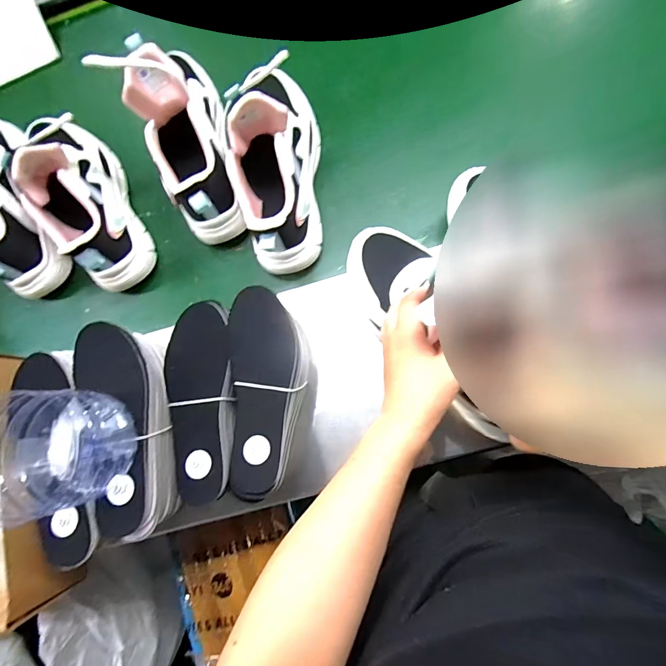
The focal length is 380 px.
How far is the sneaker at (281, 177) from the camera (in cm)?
45.4
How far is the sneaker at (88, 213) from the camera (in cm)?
48.3
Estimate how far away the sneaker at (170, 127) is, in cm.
45.6
